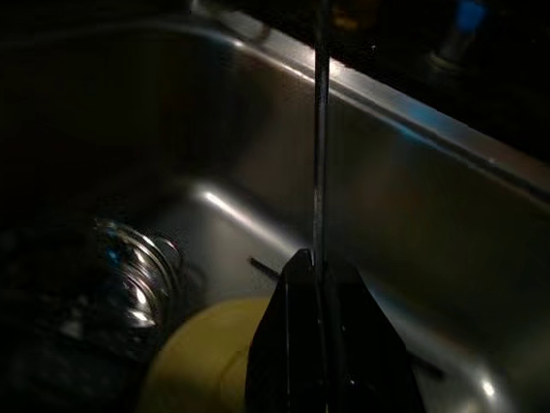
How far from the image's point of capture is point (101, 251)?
341mm

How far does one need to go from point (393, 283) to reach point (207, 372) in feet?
0.630

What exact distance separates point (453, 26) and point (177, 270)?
303 mm

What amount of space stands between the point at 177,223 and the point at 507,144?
0.310 meters

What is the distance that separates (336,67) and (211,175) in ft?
0.609

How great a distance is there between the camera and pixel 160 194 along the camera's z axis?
42.6 cm

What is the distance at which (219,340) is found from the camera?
28.8 centimetres

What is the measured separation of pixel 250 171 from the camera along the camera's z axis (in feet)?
1.333

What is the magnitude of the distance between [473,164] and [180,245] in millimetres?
275

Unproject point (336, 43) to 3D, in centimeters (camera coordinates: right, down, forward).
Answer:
(5.3, -14.1, 33.1)

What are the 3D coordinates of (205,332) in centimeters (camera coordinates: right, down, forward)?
(-5.2, 9.3, 29.0)

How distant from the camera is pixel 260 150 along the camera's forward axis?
38.6 cm

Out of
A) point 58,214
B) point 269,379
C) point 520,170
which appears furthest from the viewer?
point 58,214

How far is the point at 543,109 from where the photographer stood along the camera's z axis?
0.292 metres

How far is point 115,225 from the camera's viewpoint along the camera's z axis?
34.8 centimetres

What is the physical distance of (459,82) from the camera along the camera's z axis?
0.304 metres

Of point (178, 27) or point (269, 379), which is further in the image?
point (178, 27)

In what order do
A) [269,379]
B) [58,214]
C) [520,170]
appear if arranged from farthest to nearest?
[58,214], [520,170], [269,379]

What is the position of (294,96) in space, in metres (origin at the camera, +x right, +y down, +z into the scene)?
(0.017, -0.096, 0.336)

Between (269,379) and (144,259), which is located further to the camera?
(144,259)

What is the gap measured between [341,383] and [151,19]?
1.182 ft

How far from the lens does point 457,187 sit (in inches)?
11.43
